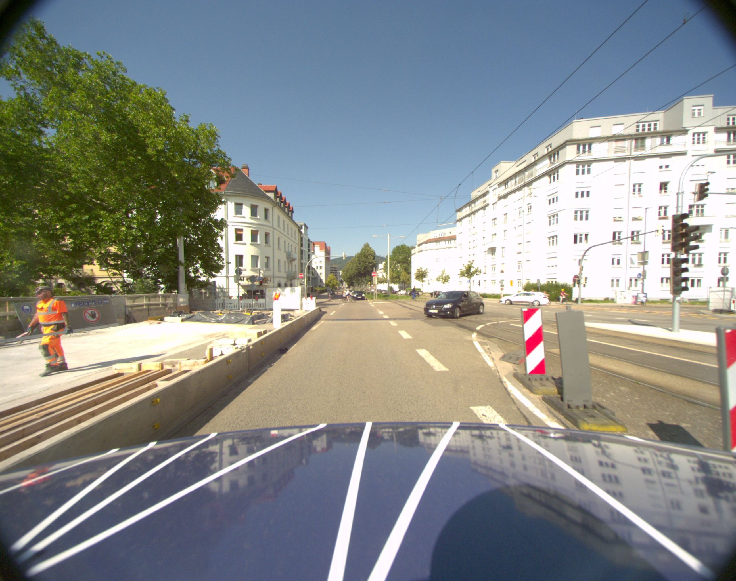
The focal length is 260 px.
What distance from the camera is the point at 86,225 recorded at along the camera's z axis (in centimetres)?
1434

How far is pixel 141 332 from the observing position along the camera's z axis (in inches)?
434

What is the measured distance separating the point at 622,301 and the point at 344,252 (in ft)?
108

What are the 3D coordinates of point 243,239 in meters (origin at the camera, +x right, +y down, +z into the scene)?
(-17.94, -7.76, 36.81)

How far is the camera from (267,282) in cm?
3616

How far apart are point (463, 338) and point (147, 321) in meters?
17.0

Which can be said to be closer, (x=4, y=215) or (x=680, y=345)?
(x=680, y=345)

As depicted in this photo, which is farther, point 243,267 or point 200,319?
point 243,267

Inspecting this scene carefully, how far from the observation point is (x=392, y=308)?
2190 centimetres

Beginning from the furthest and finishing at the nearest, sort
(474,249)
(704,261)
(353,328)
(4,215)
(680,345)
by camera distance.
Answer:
(474,249) > (704,261) > (4,215) > (353,328) > (680,345)

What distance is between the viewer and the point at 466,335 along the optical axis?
9.08 m

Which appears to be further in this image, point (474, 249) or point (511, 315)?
point (474, 249)

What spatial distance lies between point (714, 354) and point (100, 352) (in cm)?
1619

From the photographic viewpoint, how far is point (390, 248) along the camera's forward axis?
5084 centimetres

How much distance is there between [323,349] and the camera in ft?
24.4

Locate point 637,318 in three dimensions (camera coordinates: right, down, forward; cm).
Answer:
(1551, 147, 1498)

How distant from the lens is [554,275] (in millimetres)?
34202

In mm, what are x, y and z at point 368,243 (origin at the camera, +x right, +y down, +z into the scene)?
(-212, -9048, 46796)

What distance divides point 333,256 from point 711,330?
98.7 ft

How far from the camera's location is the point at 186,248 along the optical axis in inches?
775

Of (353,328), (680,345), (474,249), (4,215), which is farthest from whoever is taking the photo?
(474,249)

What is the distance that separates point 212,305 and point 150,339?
12.6m

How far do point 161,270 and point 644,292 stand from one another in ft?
161
